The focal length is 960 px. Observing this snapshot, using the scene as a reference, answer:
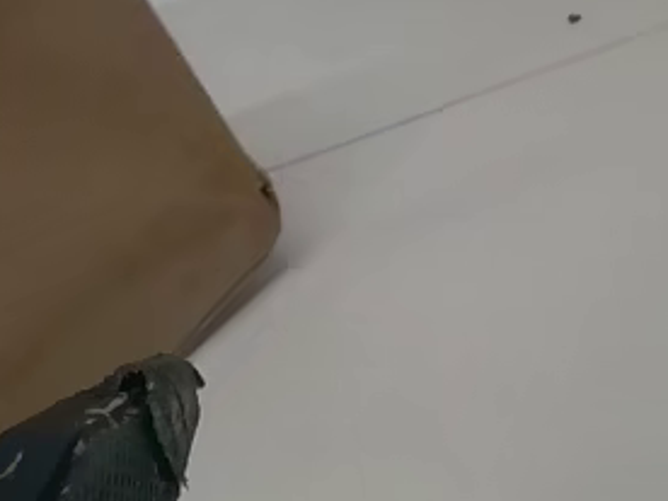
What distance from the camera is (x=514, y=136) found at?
28.2 centimetres

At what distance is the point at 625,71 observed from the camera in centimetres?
29.5

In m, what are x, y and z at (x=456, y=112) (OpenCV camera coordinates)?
(0.039, -0.043, 0.300)

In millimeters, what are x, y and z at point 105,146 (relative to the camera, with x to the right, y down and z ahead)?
(-52, -23, 228)

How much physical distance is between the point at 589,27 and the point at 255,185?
0.469 feet

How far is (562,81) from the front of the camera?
0.984ft

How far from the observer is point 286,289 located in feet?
0.831

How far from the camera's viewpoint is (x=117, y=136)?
231 mm

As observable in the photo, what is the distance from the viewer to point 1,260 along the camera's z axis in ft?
0.689

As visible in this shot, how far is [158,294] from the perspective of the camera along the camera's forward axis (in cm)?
22.9

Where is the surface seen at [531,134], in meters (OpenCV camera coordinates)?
(0.058, -0.034, 0.280)

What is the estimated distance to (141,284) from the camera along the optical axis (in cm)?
22.7

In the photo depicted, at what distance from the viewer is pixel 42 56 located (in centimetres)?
22.3
